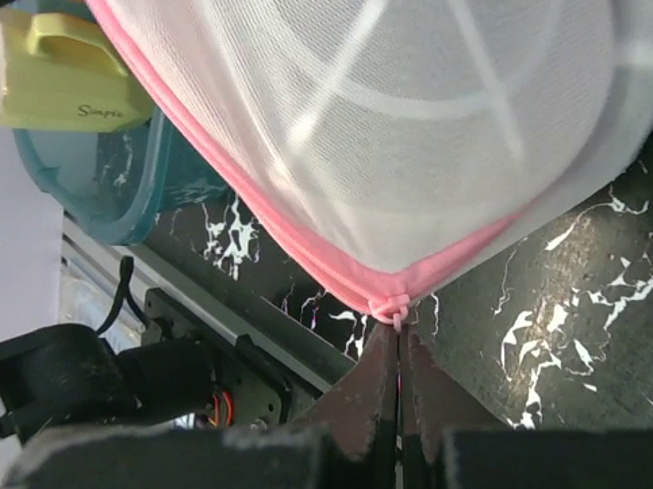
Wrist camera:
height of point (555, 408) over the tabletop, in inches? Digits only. 0.0
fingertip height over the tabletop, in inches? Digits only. 5.1
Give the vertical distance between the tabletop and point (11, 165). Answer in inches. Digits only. 2.0
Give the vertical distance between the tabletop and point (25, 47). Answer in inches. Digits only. 4.1
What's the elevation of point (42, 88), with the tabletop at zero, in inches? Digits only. 3.7
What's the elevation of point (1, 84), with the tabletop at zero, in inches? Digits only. 4.6
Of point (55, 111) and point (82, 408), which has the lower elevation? point (55, 111)
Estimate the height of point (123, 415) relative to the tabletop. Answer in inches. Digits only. 3.7
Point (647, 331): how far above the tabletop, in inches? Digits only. 0.0
